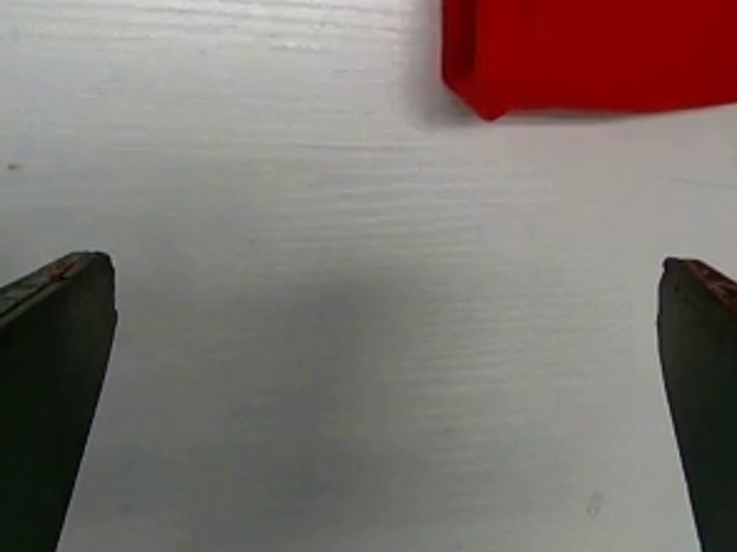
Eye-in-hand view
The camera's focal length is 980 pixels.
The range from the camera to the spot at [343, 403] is 251 millimetres.
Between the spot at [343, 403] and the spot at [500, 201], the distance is 64 millimetres.
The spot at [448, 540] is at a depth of 265 millimetres.
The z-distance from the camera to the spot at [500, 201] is 245 millimetres.
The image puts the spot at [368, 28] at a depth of 229 millimetres.
